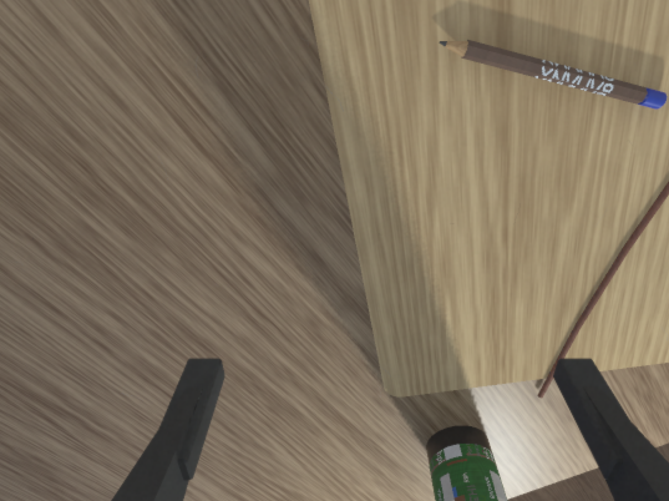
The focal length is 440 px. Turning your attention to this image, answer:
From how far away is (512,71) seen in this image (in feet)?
0.63

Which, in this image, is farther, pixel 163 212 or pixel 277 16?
pixel 163 212

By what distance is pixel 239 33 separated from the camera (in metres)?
0.19

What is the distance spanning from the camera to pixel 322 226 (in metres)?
0.24

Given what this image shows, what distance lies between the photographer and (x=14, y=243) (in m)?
0.24

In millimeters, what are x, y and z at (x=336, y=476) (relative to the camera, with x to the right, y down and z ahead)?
(2, 185, 361)

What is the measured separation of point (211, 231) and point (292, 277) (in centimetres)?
5.2

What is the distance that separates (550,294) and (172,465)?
0.23m

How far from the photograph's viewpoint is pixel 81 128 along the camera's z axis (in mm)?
211

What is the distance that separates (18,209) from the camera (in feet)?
0.77

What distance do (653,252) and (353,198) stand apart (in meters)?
0.17

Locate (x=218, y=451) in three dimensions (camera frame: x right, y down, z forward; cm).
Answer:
(-8.9, 15.5, 34.4)

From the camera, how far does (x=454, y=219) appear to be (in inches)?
9.09

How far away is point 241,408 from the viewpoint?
31.6cm

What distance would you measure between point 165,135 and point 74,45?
49mm

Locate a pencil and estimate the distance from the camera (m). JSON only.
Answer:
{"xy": [557, 72], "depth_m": 0.185}
